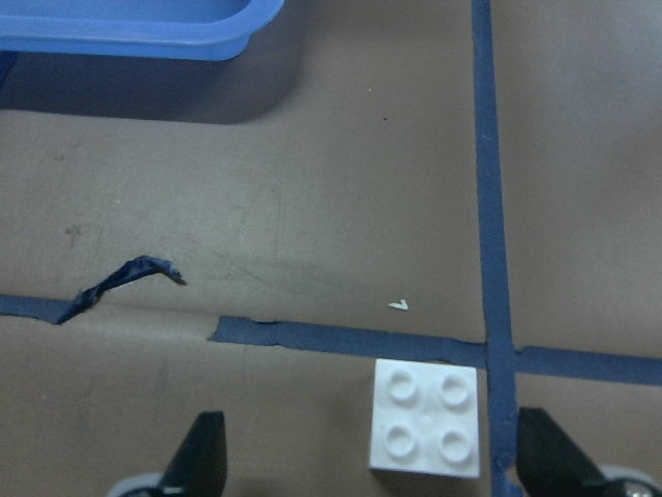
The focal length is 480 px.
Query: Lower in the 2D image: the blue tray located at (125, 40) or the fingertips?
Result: The fingertips
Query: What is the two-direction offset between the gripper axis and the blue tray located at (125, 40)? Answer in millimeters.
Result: Left by 100 mm, then up by 140 mm
